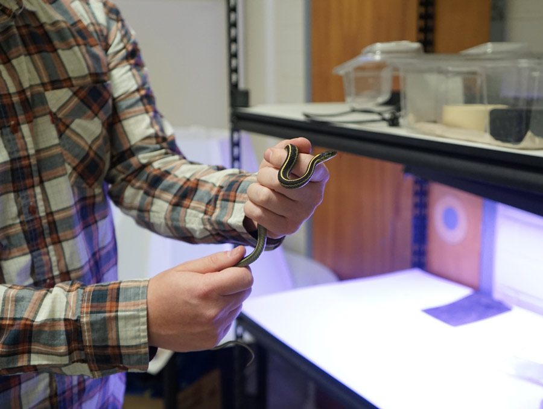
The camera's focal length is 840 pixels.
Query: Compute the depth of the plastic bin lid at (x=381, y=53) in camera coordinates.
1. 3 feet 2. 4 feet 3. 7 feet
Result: 2
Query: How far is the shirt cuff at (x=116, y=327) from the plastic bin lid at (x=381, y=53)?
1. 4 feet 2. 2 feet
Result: 2
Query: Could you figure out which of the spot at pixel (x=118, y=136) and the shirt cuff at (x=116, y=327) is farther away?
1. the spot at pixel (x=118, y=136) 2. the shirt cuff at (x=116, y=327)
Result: 1
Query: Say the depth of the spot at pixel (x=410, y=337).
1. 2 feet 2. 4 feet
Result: 2
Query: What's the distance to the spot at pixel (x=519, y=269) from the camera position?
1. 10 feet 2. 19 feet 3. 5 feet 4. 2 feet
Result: 3
